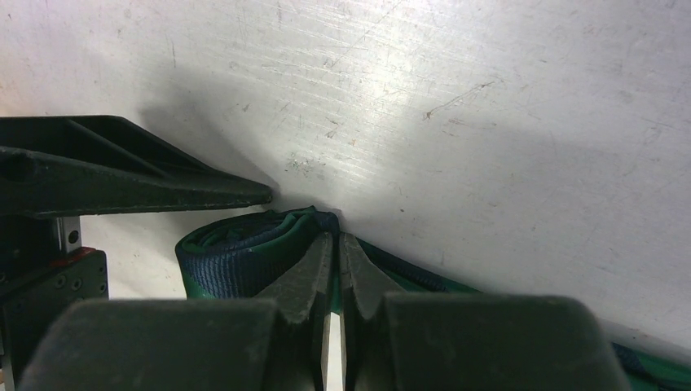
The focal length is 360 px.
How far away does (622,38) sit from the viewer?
0.273 ft

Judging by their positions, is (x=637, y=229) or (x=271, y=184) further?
(x=271, y=184)

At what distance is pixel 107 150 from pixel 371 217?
10.5cm

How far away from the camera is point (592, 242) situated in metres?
0.11

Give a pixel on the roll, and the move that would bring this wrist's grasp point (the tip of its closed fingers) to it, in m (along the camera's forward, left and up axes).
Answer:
(232,254), offset (-0.028, 0.035, -0.002)

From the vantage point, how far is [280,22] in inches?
4.51

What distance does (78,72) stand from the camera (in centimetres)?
16.6

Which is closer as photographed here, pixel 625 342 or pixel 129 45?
pixel 625 342

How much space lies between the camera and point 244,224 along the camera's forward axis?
14.6 cm

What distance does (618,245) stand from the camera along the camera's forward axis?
0.11 m

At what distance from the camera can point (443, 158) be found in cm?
11.6

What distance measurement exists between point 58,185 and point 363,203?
100 mm

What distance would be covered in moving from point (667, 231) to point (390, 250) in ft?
0.29

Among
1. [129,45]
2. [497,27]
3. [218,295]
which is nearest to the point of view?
[497,27]

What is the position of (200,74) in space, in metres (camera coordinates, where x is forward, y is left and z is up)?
(0.138, 0.056, 0.047)

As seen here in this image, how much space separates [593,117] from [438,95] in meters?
0.04

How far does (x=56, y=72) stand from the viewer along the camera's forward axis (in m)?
0.17

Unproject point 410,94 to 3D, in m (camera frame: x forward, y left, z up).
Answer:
(0.110, -0.021, 0.031)
